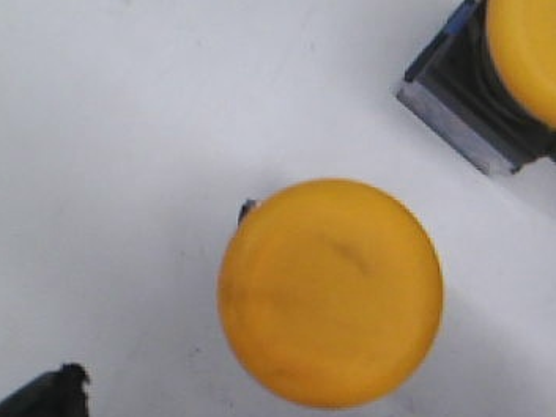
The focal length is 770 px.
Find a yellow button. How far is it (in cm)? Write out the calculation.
Location: (329, 293)
Edge pixels: (330, 178), (330, 408)
Span in the image = 408 − 178 = 230 px
Physical span ≈ 3.9 cm
Distance = focal length × physical span ÷ span in the image = 770 × 3.9 ÷ 230 = 13.1 cm
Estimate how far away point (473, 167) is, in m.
0.207
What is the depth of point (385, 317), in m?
0.129
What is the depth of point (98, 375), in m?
0.195
